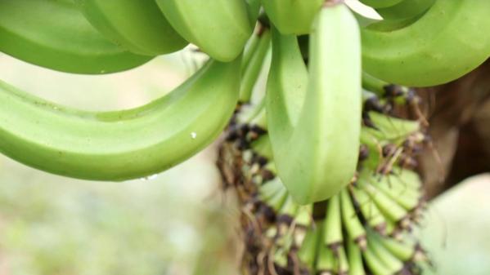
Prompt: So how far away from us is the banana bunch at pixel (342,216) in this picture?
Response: 42.1 in.

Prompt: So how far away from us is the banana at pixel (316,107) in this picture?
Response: 27.1 in.

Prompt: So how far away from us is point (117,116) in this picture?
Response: 31.6 in.

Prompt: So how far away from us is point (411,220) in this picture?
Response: 42.5 in.

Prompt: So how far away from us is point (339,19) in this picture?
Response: 27.1 in.

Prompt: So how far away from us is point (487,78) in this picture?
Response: 45.8 in.

